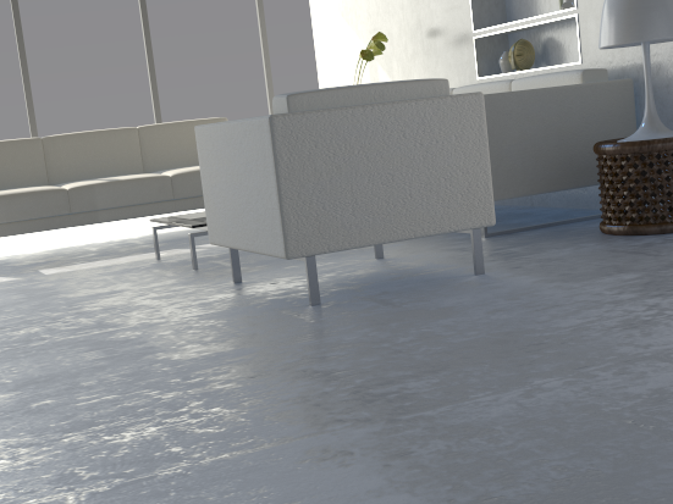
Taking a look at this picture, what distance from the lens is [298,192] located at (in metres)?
3.28

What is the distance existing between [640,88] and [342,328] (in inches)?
95.2

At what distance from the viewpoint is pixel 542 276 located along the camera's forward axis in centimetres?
340

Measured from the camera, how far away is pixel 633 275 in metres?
3.24

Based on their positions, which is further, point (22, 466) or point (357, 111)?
point (357, 111)

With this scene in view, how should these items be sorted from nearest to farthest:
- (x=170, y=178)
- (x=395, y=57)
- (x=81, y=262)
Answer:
1. (x=81, y=262)
2. (x=170, y=178)
3. (x=395, y=57)

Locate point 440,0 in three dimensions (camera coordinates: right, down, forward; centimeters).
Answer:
(59, -143, 617)

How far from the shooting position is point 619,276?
10.6 ft

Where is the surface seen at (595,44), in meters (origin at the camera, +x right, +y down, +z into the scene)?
(1.18, -0.95, 4.97)

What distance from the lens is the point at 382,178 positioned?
3.39 meters

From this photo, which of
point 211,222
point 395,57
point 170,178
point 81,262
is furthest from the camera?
point 395,57

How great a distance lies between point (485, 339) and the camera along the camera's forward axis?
258cm

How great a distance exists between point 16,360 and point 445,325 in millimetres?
1189

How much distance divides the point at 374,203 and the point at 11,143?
3472 mm

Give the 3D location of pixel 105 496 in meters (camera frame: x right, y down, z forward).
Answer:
(-0.37, 0.39, 1.74)

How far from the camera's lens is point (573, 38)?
5.46 meters

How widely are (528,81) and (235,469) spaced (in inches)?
143

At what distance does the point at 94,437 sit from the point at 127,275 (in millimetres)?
2602

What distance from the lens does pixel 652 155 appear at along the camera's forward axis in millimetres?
4013

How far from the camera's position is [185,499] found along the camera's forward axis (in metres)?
1.68

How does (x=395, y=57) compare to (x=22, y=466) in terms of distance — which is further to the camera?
(x=395, y=57)

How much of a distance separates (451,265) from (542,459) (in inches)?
86.6

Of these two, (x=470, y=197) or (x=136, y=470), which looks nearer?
(x=136, y=470)
